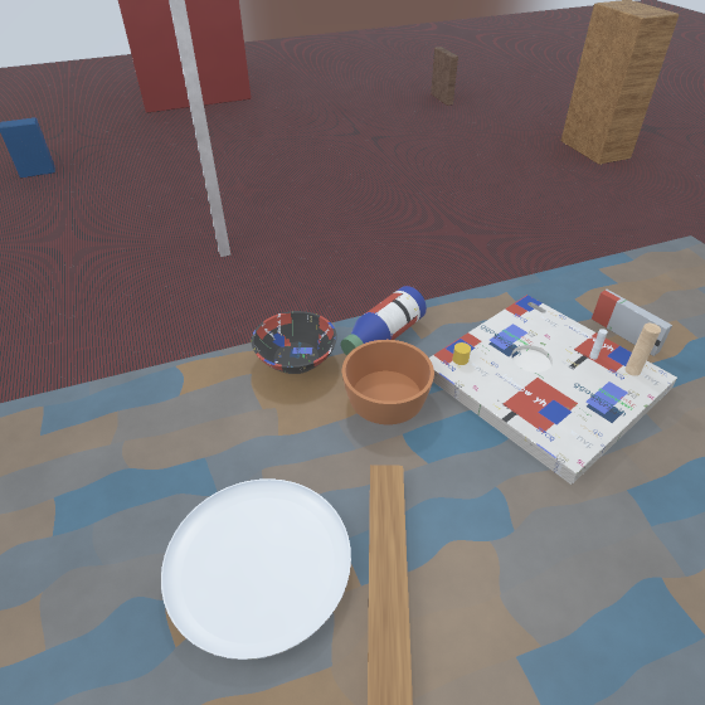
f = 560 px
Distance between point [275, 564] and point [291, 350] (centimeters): 29.6
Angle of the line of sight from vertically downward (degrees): 47
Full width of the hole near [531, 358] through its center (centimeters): 5.0
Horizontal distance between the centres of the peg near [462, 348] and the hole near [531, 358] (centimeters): 8.9
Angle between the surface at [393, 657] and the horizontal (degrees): 0
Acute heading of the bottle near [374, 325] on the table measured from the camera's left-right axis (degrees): 48
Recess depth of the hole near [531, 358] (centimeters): 0.7
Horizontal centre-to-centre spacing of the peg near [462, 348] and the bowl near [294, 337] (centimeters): 21.0
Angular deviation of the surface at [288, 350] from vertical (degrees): 89
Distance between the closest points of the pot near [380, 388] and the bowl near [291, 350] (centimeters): 2.7
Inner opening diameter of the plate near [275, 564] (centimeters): 17.0
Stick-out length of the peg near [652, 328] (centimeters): 6.8
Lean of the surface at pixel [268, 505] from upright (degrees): 90
